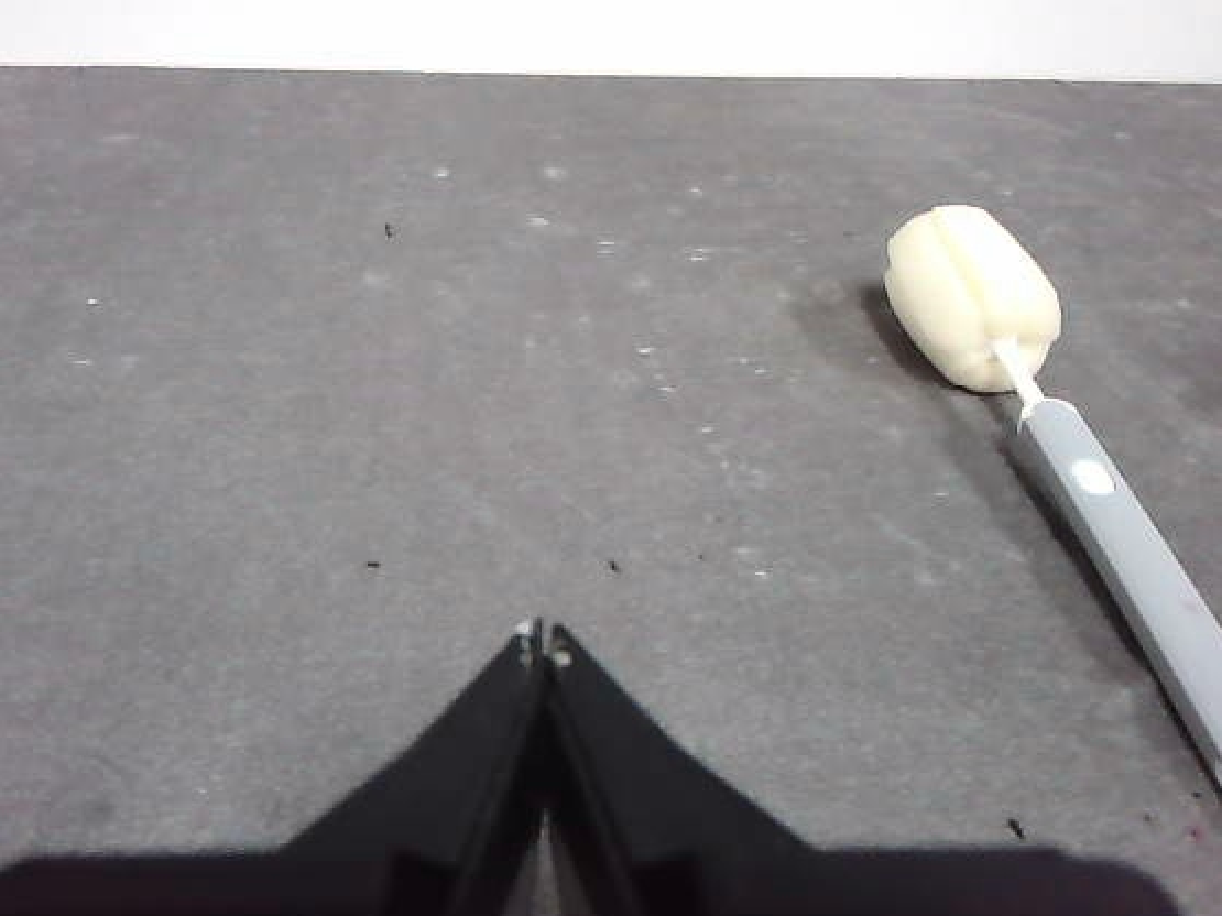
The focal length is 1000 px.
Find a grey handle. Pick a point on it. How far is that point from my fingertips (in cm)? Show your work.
Where the fingertips would meet: at (550, 697), depth ≈ 12.3 cm
Grey handle: at (1179, 633), depth ≈ 27.2 cm
Ahead = object depth − fingertip depth = 27.2 − 12.3 = 14.9 cm
Right of the fingertips ≈ 17.1 cm
Down from the fingertips ≈ 1.8 cm
Straight-line distance = √(ahead² + right² + down²) = √(14.9² + 17.1² + 1.8²) = 22.8 cm
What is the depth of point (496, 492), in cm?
33.0
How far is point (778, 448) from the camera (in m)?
0.359
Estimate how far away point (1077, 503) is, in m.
0.317
